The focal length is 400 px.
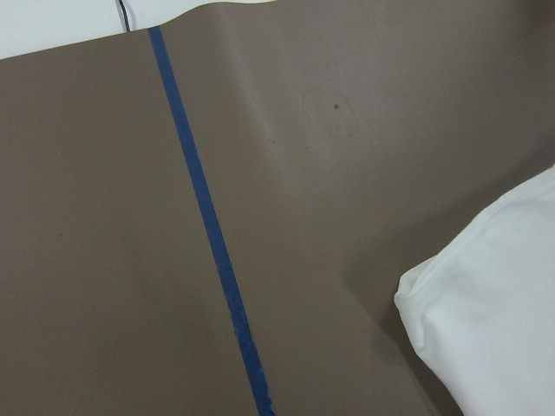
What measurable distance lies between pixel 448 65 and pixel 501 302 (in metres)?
0.200

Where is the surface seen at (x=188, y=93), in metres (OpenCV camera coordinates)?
(-0.071, -0.094, 0.323)

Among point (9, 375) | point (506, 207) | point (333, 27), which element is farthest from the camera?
point (333, 27)

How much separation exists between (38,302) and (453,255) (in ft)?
0.922

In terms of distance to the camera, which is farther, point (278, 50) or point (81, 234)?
point (278, 50)

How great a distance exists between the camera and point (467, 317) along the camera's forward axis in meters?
0.267

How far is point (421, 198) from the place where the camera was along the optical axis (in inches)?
11.99

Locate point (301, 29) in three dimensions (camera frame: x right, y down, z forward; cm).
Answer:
(2.0, -15.6, 34.8)

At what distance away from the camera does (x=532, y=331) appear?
27.2 cm

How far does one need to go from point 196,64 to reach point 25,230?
18.0 centimetres

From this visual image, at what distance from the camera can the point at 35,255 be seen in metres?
0.277

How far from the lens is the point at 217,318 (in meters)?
0.270

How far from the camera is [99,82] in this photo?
1.055ft

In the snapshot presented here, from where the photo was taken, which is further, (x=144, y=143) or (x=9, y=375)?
(x=144, y=143)

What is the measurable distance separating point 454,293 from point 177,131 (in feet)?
0.760

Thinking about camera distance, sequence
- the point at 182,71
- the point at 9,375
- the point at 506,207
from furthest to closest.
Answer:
the point at 182,71 > the point at 506,207 > the point at 9,375

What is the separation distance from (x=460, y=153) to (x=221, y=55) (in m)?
0.209

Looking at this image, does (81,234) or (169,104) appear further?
(169,104)

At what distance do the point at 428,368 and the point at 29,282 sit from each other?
0.896ft

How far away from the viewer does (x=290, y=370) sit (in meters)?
0.261

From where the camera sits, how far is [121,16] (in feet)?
1.477

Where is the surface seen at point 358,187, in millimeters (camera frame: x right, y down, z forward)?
(61, -17, 304)

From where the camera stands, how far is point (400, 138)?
1.050 ft
